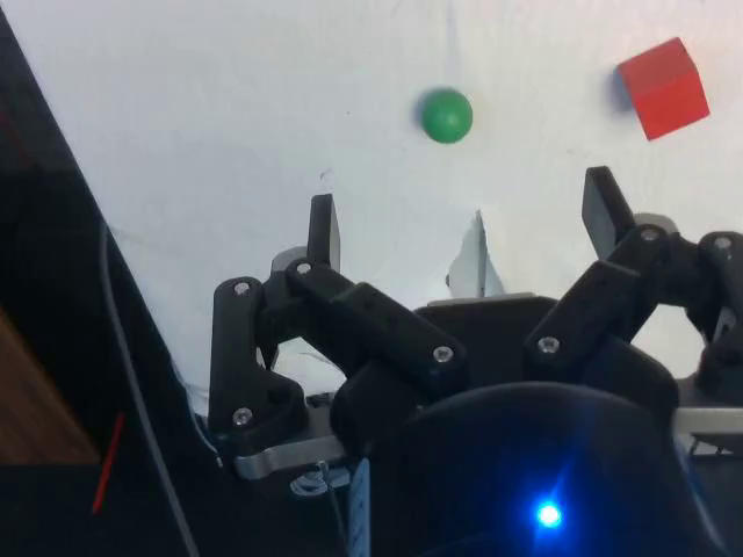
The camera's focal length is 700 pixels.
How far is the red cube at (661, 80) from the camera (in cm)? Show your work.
Actual size ~ 6.6 cm
Edge pixels: (649, 50), (681, 127)
Size in the image = sqrt((681 - 649)**2 + (127 - 50)**2) = 83 px
Depth = focal length * actual size / size in the image = 700 * 6.6 / 83 = 55.7 cm
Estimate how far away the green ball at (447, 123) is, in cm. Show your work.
Actual size ~ 4.3 cm
Edge pixels: (447, 89), (447, 143)
Size in the image = 143 - 89 = 54 px
Depth = focal length * actual size / size in the image = 700 * 4.3 / 54 = 55.7 cm
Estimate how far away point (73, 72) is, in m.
0.591
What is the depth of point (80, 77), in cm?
59.4
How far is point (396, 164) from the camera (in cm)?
65.6
